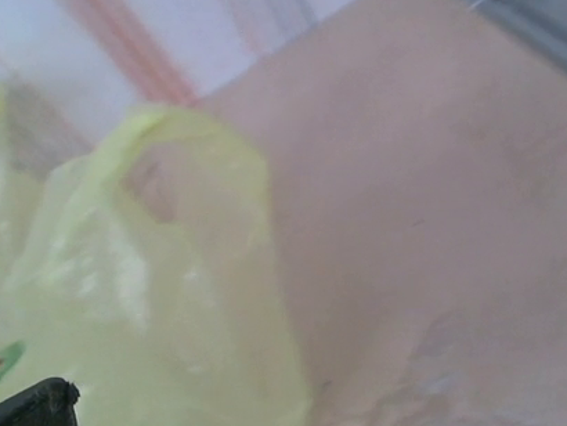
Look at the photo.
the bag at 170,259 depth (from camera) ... 0.188 metres.
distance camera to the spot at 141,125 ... 0.204 metres.
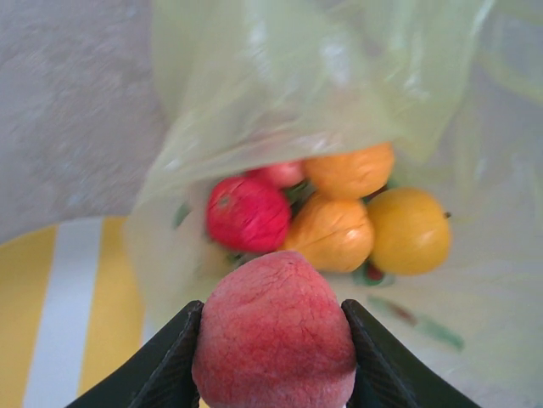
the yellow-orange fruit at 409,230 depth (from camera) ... 0.265 metres.
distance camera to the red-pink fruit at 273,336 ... 0.075 metres.
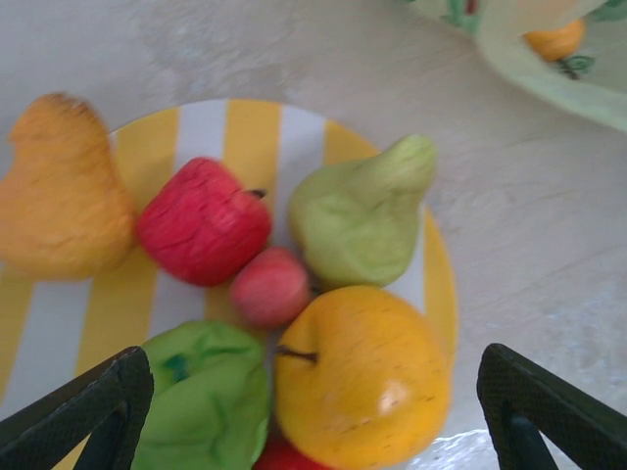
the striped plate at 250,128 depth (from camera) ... 0.245 metres.
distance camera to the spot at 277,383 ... 0.170 metres.
